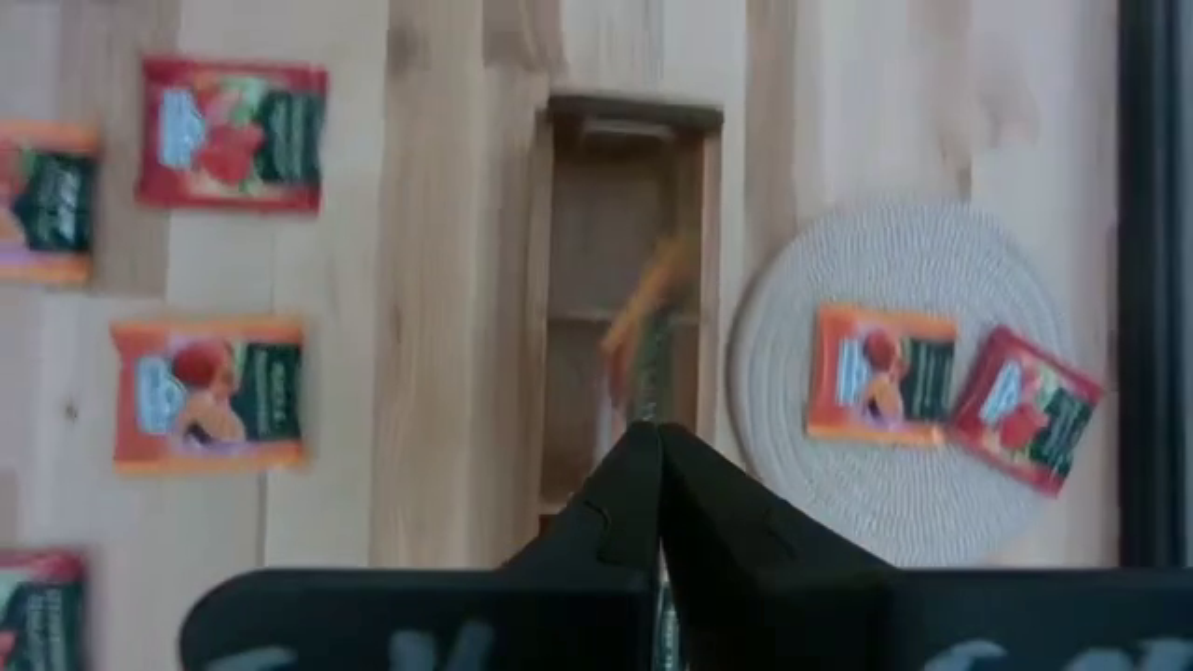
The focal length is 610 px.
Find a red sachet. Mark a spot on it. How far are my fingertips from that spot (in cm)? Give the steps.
Where the fingertips would meet: at (658, 442), depth ≈ 10.9 cm
Red sachet: at (1029, 399), depth ≈ 31.4 cm
Ahead = object depth − fingertip depth = 31.4 − 10.9 = 20.5 cm
Right of the fingertips ≈ 21.4 cm
Down from the fingertips ≈ 1.3 cm
Total distance = √(ahead² + right² + down²) = √(20.5² + 21.4² + 1.3²) = 29.7 cm
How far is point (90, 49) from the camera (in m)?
0.256
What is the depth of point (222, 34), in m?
0.265
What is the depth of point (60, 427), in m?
0.251
